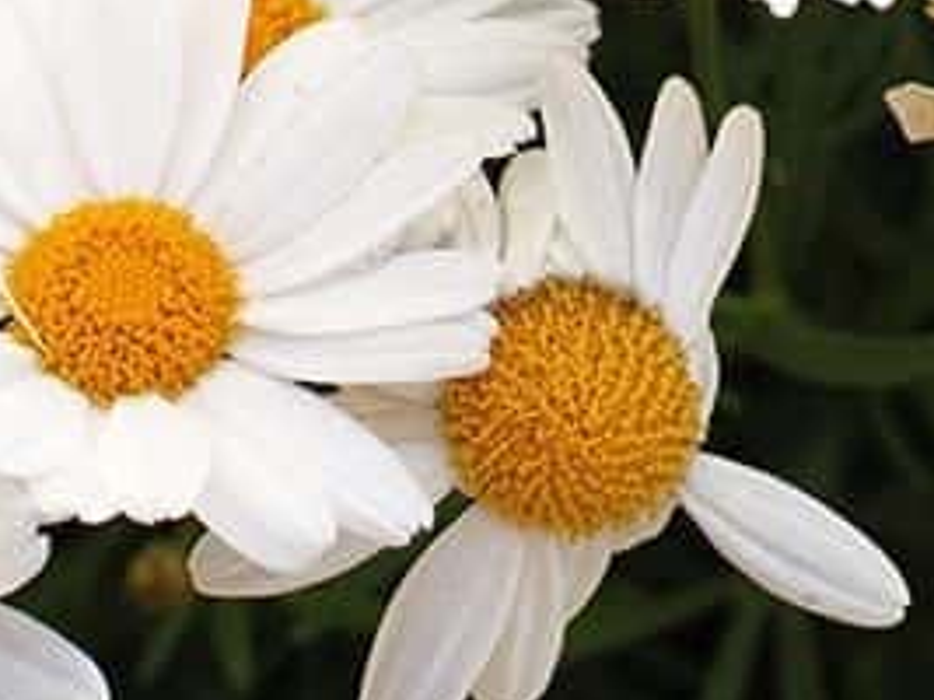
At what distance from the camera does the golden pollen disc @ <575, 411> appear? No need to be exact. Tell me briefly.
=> From where the picture was taken, the golden pollen disc @ <575, 411> is about 31 cm away.
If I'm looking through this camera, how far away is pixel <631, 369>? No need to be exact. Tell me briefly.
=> The range from the camera to pixel <631, 369> is 31 cm.
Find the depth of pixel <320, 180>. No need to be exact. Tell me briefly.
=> Looking through the camera, pixel <320, 180> is about 31 cm away.
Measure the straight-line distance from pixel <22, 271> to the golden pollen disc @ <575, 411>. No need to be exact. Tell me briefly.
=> The distance of pixel <22, 271> from the golden pollen disc @ <575, 411> is about 3 cm.
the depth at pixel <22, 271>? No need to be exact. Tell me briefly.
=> In camera coordinates, pixel <22, 271> has a depth of 31 cm.
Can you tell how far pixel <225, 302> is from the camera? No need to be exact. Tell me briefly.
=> In this image, the depth of pixel <225, 302> is roughly 31 cm.
